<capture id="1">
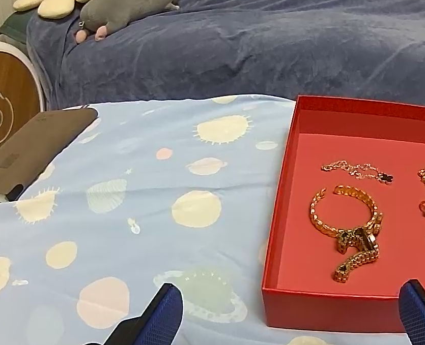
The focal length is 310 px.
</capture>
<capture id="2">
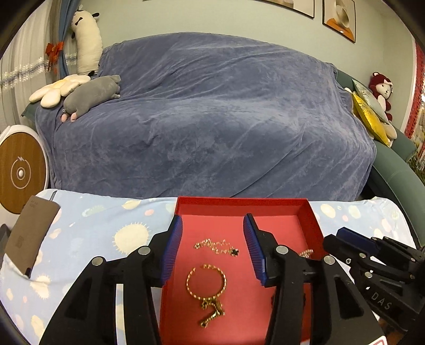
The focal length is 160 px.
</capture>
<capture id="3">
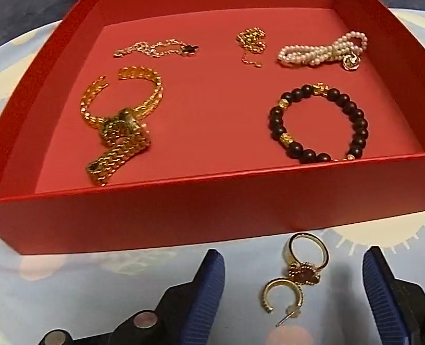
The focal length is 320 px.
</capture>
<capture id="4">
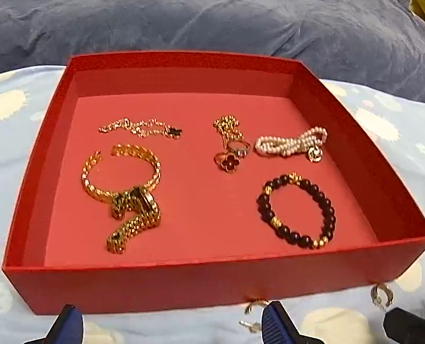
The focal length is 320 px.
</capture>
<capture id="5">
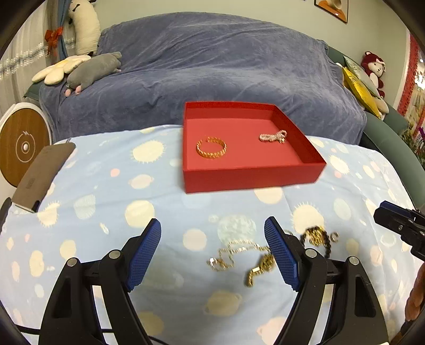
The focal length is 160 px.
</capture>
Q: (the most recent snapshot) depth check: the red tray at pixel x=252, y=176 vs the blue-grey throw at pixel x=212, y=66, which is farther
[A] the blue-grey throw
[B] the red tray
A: A
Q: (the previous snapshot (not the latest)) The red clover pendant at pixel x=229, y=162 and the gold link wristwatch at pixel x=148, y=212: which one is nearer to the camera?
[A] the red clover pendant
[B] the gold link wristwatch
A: B
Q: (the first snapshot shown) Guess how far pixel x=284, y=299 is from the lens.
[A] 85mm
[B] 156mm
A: B
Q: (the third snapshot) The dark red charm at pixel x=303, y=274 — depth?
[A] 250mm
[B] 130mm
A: B
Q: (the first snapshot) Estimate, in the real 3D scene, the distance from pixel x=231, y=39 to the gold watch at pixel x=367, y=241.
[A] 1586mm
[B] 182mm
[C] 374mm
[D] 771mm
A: D
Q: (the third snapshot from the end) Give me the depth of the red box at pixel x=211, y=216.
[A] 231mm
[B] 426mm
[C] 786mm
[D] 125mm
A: D
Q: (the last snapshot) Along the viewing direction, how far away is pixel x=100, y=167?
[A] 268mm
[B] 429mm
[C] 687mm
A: A
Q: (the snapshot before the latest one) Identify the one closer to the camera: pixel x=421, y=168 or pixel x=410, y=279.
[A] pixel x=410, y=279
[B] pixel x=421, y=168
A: A
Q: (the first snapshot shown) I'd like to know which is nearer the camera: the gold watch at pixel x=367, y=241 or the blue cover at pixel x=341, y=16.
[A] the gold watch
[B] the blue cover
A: A
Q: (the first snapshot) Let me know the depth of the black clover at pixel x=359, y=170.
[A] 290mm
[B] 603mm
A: A
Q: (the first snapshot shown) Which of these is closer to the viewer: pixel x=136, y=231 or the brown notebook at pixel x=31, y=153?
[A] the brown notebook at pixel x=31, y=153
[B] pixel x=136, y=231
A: B
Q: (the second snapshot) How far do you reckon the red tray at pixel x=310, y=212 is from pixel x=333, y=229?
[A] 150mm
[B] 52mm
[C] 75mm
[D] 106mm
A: D
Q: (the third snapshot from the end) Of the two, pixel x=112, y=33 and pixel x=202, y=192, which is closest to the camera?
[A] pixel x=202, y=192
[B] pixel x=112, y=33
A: A
